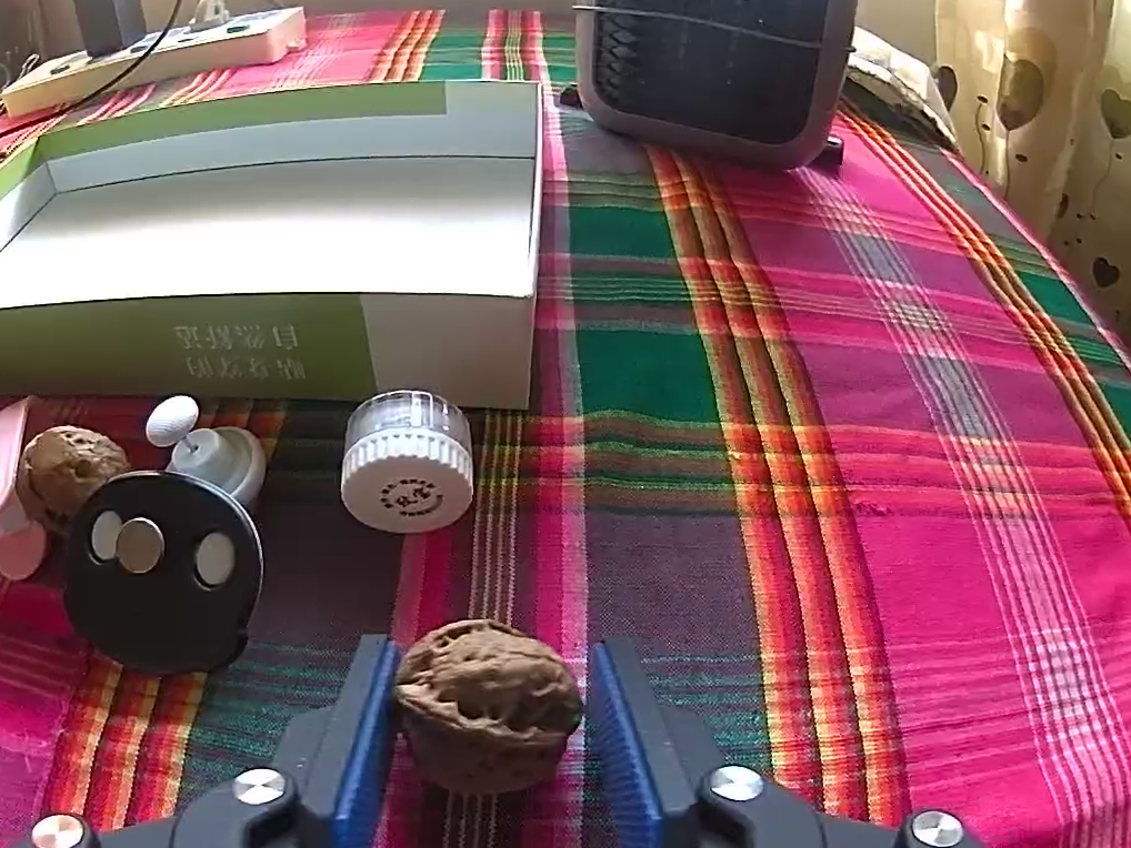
Measured from the camera, the farther of the woven plaid cloth and the walnut @ (490, 703) is the woven plaid cloth.
The walnut @ (490, 703) has a width of 2.8 centimeters.
From where the picture was taken, the matt cardboard box @ (336, 242) is about 21.9 centimeters away.
